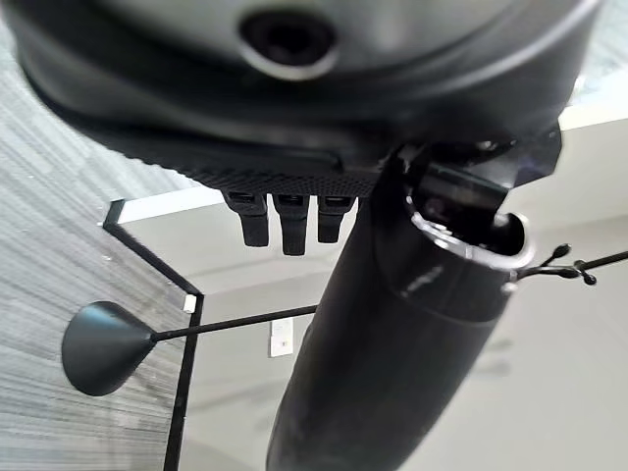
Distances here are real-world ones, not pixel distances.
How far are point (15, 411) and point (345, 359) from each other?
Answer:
87.2 cm.
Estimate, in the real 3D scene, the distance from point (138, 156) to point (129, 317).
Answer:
94.3 cm.
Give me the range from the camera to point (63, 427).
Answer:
67.5 cm.
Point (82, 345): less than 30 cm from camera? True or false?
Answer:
False.
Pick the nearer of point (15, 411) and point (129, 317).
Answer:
Point (15, 411).
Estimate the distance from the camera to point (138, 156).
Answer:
6.1 cm.
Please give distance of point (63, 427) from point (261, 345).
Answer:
55.3 cm.
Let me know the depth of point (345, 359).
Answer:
7.4 cm.
